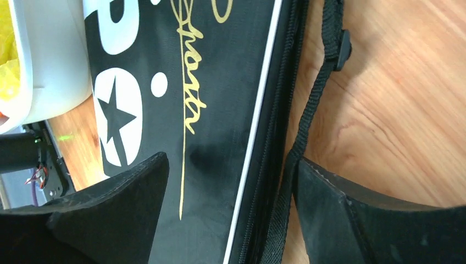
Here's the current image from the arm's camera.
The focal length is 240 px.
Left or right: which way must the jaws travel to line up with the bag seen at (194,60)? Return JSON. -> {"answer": "left"}
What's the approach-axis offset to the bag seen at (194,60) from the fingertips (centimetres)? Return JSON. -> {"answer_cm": 4.3}
